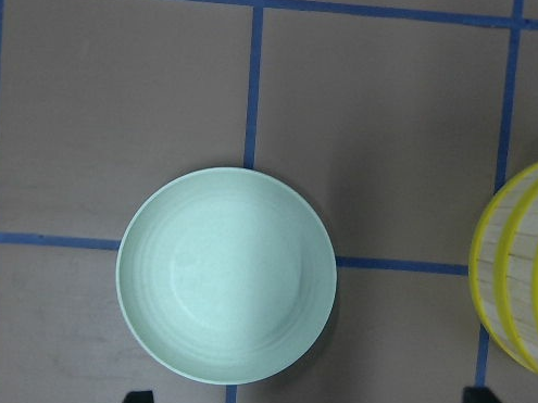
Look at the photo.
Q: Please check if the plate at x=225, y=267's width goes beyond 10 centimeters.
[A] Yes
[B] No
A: [A] Yes
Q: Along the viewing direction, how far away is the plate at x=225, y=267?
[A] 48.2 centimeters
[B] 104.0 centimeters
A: [A] 48.2 centimeters
